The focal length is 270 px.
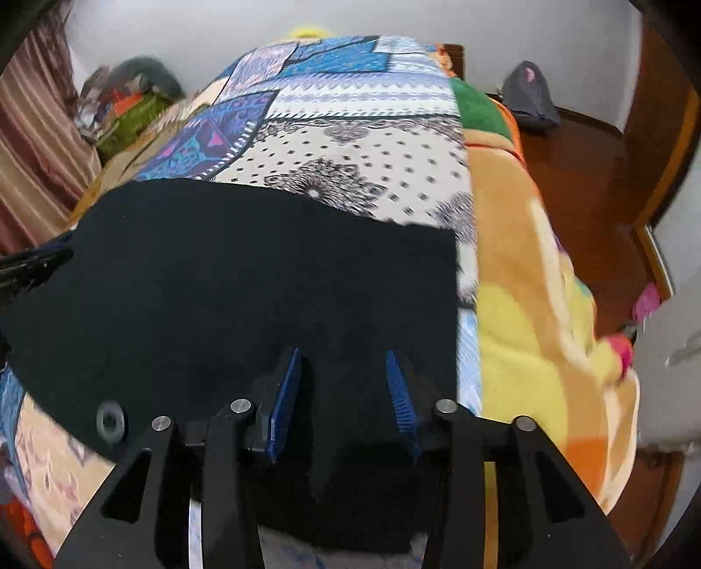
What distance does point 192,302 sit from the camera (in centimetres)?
13.1

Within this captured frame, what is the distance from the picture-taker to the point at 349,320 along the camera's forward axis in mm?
137

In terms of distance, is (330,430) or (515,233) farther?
(515,233)

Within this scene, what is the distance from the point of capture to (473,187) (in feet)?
0.614

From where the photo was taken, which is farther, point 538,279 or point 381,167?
point 381,167

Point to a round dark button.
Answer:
(110,418)

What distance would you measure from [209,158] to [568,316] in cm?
36.6

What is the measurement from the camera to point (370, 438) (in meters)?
0.102

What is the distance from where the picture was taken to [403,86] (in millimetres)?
263

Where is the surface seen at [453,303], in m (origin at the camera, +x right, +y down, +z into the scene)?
(0.062, 0.007, 0.144)

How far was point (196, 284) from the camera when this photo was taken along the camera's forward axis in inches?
5.35

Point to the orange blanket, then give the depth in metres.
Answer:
(517, 272), 0.146 metres

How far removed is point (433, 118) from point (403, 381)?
0.268 m

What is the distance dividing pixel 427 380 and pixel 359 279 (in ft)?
0.241

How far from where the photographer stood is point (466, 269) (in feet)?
0.514

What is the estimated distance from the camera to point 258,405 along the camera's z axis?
0.079 m

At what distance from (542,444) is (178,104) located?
146.5cm

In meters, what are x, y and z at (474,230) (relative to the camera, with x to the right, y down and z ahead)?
(0.091, -0.041, 0.169)

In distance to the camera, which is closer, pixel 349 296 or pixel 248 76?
pixel 349 296
